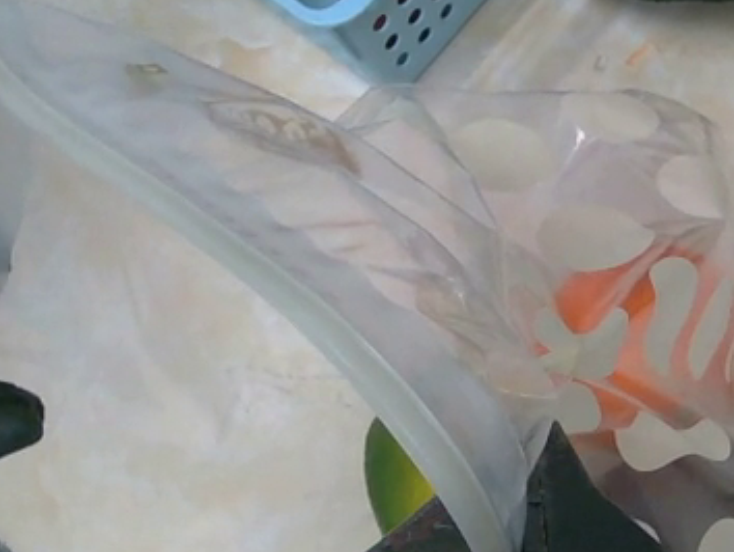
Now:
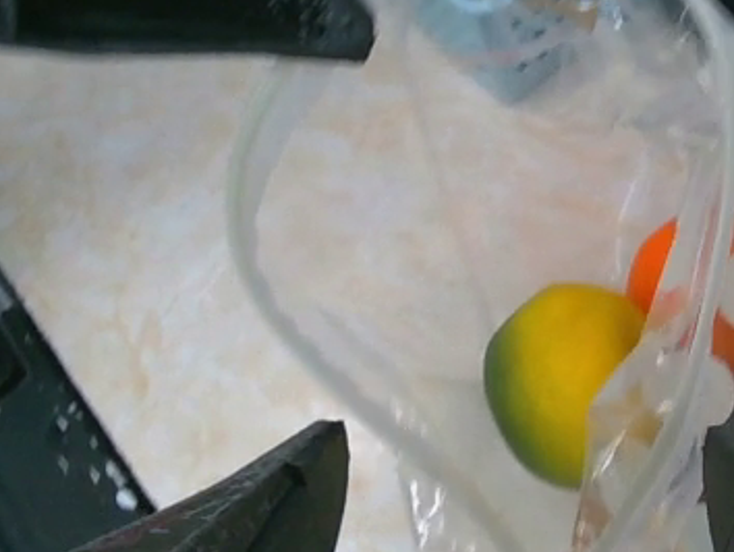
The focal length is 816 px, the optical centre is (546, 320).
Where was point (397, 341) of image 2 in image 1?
[322, 415]
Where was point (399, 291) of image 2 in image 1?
[313, 355]
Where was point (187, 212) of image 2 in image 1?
[52, 290]
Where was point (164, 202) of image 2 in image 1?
[23, 280]
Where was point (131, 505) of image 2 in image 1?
out of view
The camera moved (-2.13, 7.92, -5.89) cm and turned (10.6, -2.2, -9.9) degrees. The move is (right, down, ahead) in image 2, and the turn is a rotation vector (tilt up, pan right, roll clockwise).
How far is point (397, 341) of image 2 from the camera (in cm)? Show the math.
Same point in image 1: (322, 415)
Lens distortion: small
With the camera's turn undone = (322, 415) rotated by (-10.6, 2.2, 9.9) degrees = (322, 532)
Parallax in y = 532 - 341 = 191 px
Pixels from centre = 532 - 320 = 212 px
Depth = (focal length * move down - pixels from centre * move ahead) / parallax = (816 * 7.92 - 212 * (-5.89)) / 191 = (6462.72 - (-1248.68)) / 191 = 7711.4 / 191 = 40.4 cm
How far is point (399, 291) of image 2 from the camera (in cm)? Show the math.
Same point in image 1: (313, 355)
Lens distortion: small
With the camera's turn undone = (313, 355) rotated by (-10.6, 2.2, 9.9) degrees = (326, 468)
Parallax in y = 468 - 291 = 177 px
Pixels from centre = 468 - 320 = 148 px
Depth = (focal length * move down - pixels from centre * move ahead) / parallax = (816 * 7.92 - 148 * (-5.89)) / 177 = (6462.72 - (-871.72)) / 177 = 7334.44 / 177 = 41.4 cm
